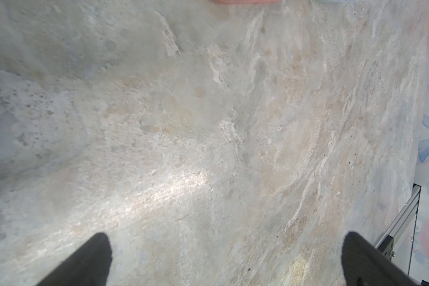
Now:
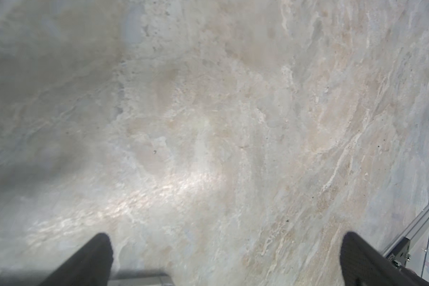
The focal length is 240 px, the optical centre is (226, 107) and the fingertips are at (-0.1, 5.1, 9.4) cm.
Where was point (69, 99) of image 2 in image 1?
out of view
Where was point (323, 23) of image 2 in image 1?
[267, 62]
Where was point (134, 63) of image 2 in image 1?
[11, 179]
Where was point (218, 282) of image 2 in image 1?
out of view
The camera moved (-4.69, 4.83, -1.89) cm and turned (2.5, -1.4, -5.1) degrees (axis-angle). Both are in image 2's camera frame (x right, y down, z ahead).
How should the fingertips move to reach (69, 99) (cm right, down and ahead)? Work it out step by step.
In image 1: out of view, so can't triangulate
Estimated depth ≈ 11.2 cm
Right of the camera = (x − centre x) × depth / focal length = (69 − 226) × 11.2 / 240 = -7.3 cm
Down from the camera = (y − centre y) × depth / focal length = (99 − 107) × 11.2 / 240 = -0.4 cm
Offset = (right, down, depth) − fingertips = (-7.3, -0.4, 11.2) − (-0.1, 5.1, 9.4) = (-7.2, -5.5, 1.8) cm
Is that point where the fingertips would close? no
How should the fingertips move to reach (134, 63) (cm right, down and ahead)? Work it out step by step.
In image 1: (11, 179)
Lens distortion: small
Without the rotation = (11, 179) rotated by (-2.5, 1.4, 5.1) degrees = (13, 170)
Parallax in x = 13 − 134 = -121 px
Pixels from centre = 13 − 226 = -213 px
Depth = (focal length × move right − pixels from centre × move ahead) / parallax = (240 × (-4.69) − (-213) × (-1.89)) / (-121) = (-1125.6 − 402.57) / (-121) = -1528.17 / (-121) = 12.6 cm
Right of the camera = (x − centre x) × depth / focal length = (134 − 226) × 12.6 / 240 = -4.8 cm
Down from the camera = (y − centre y) × depth / focal length = (63 − 107) × 12.6 / 240 = -2.3 cm
Offset = (right, down, depth) − fingertips = (-4.8, -2.3, 12.6) − (-0.1, 5.1, 9.4) = (-4.7, -7.4, 3.2) cm
Is that point where the fingertips would close? no
